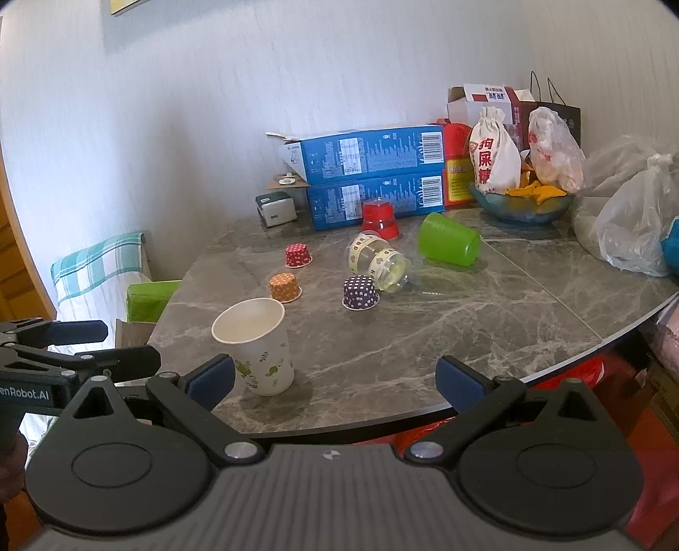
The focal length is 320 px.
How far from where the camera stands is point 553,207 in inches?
19.02

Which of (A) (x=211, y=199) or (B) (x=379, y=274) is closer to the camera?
(B) (x=379, y=274)

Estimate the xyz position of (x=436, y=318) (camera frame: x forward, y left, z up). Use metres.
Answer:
(0.368, -0.119, -0.043)

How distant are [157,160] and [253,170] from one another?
32.0cm

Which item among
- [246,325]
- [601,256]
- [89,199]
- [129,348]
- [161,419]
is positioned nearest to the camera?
[161,419]

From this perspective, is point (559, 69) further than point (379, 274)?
Yes

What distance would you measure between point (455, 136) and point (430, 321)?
0.518 metres

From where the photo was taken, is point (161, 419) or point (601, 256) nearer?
point (161, 419)

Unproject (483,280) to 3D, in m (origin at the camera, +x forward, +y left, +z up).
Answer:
(0.423, -0.211, 0.004)

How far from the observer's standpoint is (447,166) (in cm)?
69.0

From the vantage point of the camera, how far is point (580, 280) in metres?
0.370

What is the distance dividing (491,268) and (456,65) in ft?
2.455

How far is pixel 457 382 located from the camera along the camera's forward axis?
0.353 ft

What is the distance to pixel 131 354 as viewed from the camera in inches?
5.71

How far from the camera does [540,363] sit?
270 mm

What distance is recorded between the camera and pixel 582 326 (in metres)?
0.295

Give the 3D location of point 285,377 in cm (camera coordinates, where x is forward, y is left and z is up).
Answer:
(30.1, 5.2, -9.4)

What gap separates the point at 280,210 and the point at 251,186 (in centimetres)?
18.3

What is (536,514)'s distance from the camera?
0.032m

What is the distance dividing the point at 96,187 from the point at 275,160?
0.645 meters

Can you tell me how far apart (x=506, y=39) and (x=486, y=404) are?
1.189 meters

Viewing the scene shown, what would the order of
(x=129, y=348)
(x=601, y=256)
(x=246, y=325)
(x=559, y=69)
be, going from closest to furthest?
(x=129, y=348)
(x=246, y=325)
(x=601, y=256)
(x=559, y=69)

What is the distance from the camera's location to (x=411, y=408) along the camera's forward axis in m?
0.263
